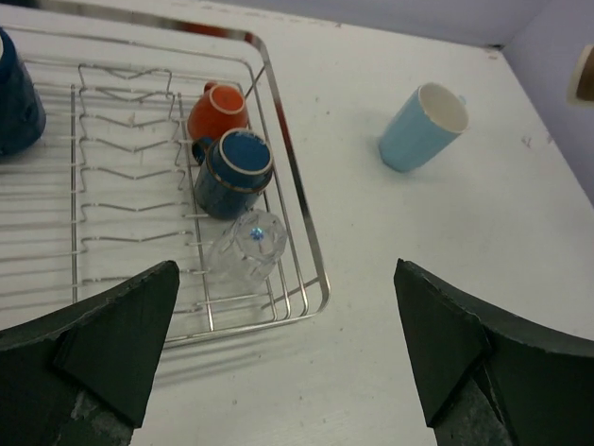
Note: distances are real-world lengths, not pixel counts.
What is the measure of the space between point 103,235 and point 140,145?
11.5cm

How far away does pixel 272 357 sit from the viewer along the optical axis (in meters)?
0.37

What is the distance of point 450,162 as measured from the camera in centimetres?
59.8

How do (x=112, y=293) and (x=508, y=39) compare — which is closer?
(x=112, y=293)

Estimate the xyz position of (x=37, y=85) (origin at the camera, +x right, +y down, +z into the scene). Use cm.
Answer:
(-28.2, -14.9, 40.0)

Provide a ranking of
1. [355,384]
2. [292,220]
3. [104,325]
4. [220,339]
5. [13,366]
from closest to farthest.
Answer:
[13,366]
[104,325]
[220,339]
[355,384]
[292,220]

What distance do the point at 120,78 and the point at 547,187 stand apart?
0.73 metres

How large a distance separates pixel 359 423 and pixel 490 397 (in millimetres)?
340

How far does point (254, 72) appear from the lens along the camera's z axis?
0.53 meters

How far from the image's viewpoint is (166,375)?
32.8cm

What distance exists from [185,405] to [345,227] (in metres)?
0.27

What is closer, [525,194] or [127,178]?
[127,178]

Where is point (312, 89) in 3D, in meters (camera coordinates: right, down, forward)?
(0.023, -0.201, 0.555)

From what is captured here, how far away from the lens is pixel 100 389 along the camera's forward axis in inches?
3.62

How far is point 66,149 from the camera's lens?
0.38 m

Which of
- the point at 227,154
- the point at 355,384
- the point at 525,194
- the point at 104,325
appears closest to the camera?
the point at 104,325

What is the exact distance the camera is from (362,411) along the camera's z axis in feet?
1.23

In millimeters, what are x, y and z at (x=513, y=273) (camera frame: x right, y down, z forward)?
(324, 76, 540)

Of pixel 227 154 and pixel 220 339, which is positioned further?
pixel 220 339

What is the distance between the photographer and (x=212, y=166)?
330 millimetres

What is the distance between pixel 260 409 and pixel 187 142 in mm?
296

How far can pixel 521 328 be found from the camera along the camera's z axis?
0.08m

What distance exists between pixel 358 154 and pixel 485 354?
18.69 inches
